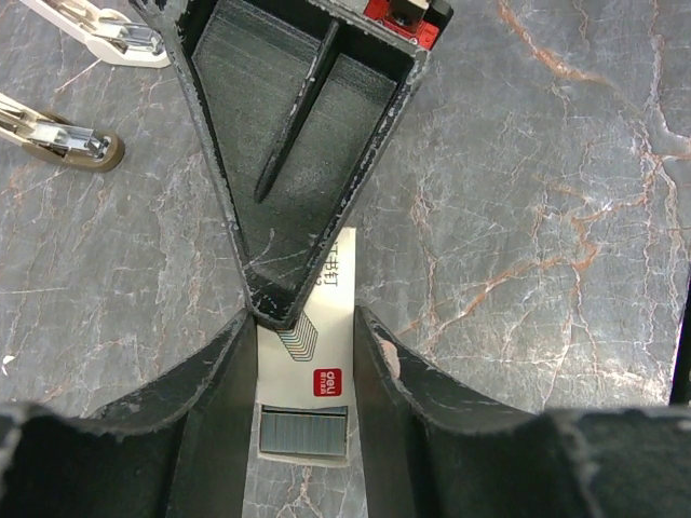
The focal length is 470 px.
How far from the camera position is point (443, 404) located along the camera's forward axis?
0.252 feet

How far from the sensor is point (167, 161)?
29.0 centimetres

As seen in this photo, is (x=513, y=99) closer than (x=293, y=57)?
No

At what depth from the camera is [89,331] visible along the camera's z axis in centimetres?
26.1

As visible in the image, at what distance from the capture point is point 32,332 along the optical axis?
26.9 centimetres

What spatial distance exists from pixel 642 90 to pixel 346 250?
19.3 cm

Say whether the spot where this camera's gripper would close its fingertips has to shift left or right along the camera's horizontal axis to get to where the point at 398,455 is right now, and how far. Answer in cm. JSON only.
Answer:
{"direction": "right", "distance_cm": 2.2}

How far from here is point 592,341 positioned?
20.9 centimetres

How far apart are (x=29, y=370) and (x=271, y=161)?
0.235 meters

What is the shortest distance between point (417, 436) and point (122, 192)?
0.282 metres

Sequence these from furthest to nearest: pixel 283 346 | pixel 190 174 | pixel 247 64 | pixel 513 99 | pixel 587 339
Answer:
pixel 190 174, pixel 513 99, pixel 587 339, pixel 283 346, pixel 247 64

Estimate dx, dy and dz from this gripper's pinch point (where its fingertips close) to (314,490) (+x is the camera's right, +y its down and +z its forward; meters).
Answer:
(-0.001, 0.086, 0.062)

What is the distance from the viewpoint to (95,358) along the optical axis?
0.254 m

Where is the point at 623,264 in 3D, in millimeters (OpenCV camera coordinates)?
(124, 3, 217)

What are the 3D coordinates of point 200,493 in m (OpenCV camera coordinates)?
(-0.022, 0.035, 0.067)

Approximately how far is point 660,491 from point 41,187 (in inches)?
14.35

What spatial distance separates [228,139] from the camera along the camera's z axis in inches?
4.88

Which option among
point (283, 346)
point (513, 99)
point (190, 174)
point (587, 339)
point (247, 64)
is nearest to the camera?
point (247, 64)

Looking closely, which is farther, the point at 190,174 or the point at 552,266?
the point at 190,174

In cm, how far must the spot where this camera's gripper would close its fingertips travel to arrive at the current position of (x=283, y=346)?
1.2

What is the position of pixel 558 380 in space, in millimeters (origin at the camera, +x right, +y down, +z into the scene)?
(91, 52, 207)

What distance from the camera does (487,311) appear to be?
0.728 feet

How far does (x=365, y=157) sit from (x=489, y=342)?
0.433 feet

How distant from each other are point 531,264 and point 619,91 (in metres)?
0.103

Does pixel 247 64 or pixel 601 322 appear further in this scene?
pixel 601 322

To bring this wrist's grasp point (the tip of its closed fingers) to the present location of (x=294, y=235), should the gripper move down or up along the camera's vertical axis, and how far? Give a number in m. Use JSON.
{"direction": "up", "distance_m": 0.025}

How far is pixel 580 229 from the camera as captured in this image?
226mm
